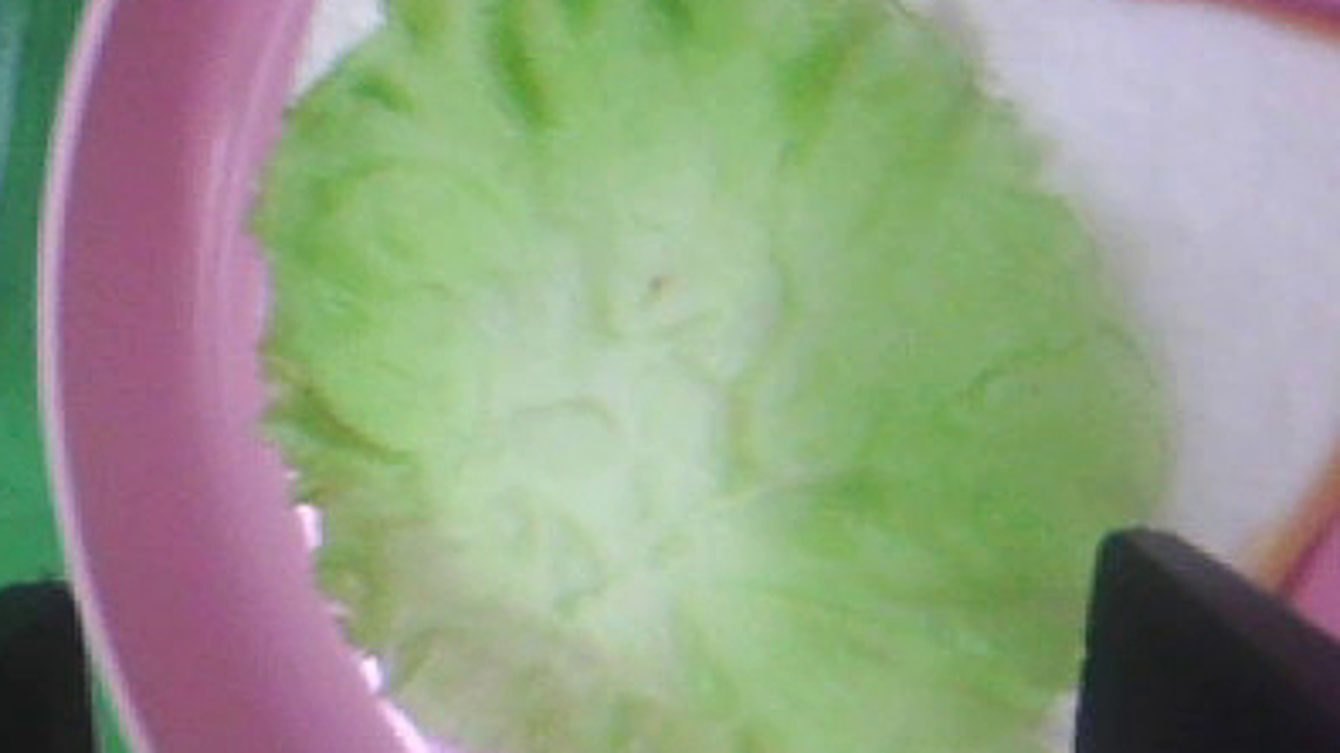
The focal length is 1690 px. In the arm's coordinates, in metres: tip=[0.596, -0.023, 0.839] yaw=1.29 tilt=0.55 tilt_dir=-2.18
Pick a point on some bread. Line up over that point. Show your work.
Bread: at (1280, 174)
Where the gripper would land: (869, 427)
Offset right in the image ≈ 0.037 m
Offset up in the image ≈ 0.029 m
Image right, in the arm's axes = (cos(yaw), sin(yaw)) = (cos(1.29), sin(1.29)) = (0.277, 0.961)
Image up, in the arm's axes = (-sin(yaw), cos(yaw)) = (-0.961, 0.277)
Move = offset right * image right + offset up * image up = 0.037 * (0.277, 0.961) + 0.029 * (-0.961, 0.277) = (-0.018, 0.044) m
Goal = tip + move = (0.596, -0.023) + (-0.018, 0.044) = (0.578, 0.021) m
Distance to move = sqrt((-0.018)^2 + 0.044^2) = 0.048 m
Lined up before the move (within 0.02 m)? 0.048 >= 0.02, so no
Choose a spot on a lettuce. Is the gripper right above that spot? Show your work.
Lettuce: at (714, 412)
Where the gripper would land: (869, 427)
Offset right in the image ≈ -0.017 m
Offset up in the image ≈ -0.002 m
Image right, in the arm's axes = (cos(yaw), sin(yaw)) = (cos(1.29), sin(1.29)) = (0.277, 0.961)
Image up, in the arm's axes = (-sin(yaw), cos(yaw)) = (-0.961, 0.277)
Move = offset right * image right + offset up * image up = -0.017 * (0.277, 0.961) + (-0.002) * (-0.961, 0.277) = (-0.003, -0.017) m
Goal = tip + move = (0.596, -0.023) + (-0.003, -0.017) = (0.593, -0.040) m
Distance to move = sqrt((-0.003)^2 + (-0.017)^2) = 0.017 m
Lined up (within 0.02 m)? 0.017 < 0.02, so yes
